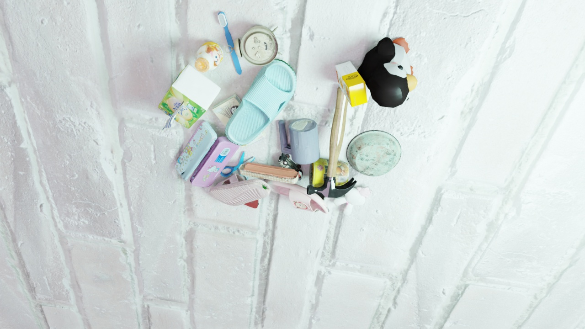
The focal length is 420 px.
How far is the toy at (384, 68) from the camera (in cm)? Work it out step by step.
Edges: (387, 37), (387, 107)
Actual size ≈ 16.7 cm
Size in the image = 107 - 37 = 70 px
Depth = focal length · actual size / size in the image = 420 · 16.7 / 70 = 100.2 cm
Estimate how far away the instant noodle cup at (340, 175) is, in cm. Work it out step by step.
Edges: (309, 172), (349, 172)
Actual size ≈ 11.8 cm
Size in the image = 349 - 309 = 40 px
Depth = focal length · actual size / size in the image = 420 · 11.8 / 40 = 123.9 cm
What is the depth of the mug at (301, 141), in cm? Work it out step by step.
Edges: (298, 118), (299, 164)
Actual size ≈ 13.1 cm
Size in the image = √((299 - 298)² + (164 - 118)²) = 46 px
Depth = focal length · actual size / size in the image = 420 · 13.1 / 46 = 119.6 cm
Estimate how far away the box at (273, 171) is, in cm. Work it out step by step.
Edges: (239, 168), (300, 177)
Actual size ≈ 18.4 cm
Size in the image = √((300 - 239)² + (177 - 168)²) = 62 px
Depth = focal length · actual size / size in the image = 420 · 18.4 / 62 = 124.6 cm
